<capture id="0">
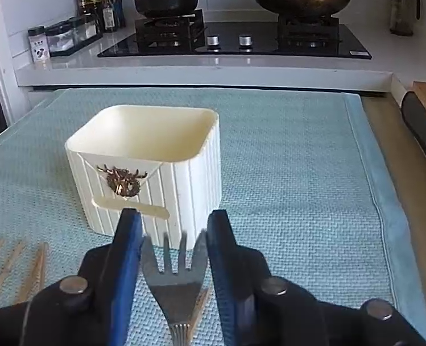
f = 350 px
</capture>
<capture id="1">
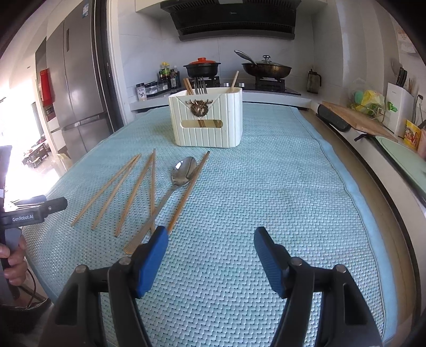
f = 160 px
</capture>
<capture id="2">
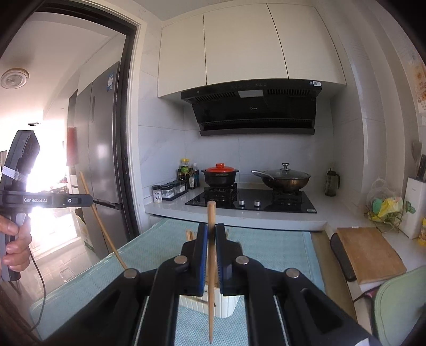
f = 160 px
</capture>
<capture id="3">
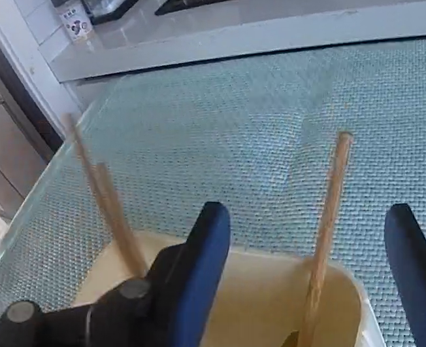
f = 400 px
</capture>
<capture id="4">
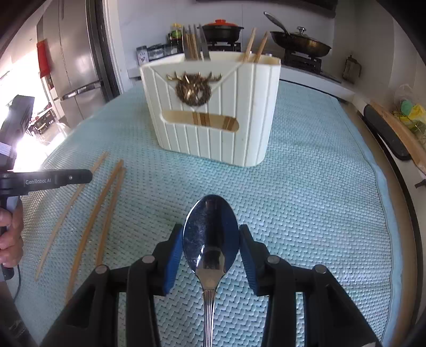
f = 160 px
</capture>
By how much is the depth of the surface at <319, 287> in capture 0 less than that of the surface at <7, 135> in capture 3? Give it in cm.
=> 64.8 centimeters
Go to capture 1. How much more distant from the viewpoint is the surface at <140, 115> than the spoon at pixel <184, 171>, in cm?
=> ~60.5 centimeters
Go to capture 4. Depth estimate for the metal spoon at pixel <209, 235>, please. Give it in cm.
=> ~10.7 centimeters
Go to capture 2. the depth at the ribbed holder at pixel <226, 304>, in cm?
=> ~28.0 centimeters
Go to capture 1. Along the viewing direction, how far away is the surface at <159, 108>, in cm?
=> ~79.0 centimeters
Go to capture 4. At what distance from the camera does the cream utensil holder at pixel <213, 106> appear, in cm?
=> ~14.9 centimeters
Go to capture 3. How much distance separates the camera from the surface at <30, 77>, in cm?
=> ~74.3 centimeters
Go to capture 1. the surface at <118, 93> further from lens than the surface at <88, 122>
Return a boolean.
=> false
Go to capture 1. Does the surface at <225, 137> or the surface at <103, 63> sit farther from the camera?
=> the surface at <103, 63>
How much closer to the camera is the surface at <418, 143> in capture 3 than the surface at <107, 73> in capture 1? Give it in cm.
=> 29.7 centimeters
